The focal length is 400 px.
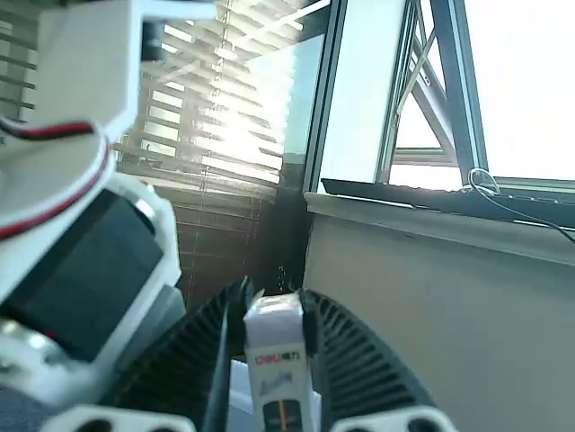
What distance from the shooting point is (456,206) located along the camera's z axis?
1.379ft

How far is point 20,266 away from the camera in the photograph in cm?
7.2

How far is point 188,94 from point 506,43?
0.58 m

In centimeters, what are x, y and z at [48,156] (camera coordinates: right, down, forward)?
(-5.4, -1.3, 8.7)

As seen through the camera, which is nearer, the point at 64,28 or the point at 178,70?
the point at 64,28

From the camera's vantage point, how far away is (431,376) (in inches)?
18.97

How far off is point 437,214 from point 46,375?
41.8cm

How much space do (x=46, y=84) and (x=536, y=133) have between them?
83.5cm

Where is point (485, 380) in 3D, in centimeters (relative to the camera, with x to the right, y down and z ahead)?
(19.8, 17.3, 42.9)

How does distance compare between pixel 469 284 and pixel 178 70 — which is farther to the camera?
pixel 178 70

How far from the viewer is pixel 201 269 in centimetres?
63.5

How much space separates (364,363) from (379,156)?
70.4 cm

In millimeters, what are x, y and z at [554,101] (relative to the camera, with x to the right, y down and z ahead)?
(448, -201, 710)

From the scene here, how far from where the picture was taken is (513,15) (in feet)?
2.35

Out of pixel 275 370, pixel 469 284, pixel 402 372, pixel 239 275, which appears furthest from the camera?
pixel 239 275

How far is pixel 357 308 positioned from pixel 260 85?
37.7 cm

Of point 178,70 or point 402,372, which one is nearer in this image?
point 402,372

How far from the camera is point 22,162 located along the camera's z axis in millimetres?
87

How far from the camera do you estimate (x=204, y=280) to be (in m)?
0.64

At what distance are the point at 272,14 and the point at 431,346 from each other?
53.6 centimetres

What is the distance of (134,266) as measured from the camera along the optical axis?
3.61 inches

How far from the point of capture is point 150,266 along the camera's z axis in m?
0.10

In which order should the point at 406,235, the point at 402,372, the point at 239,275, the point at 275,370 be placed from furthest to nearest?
the point at 239,275 > the point at 406,235 > the point at 275,370 > the point at 402,372
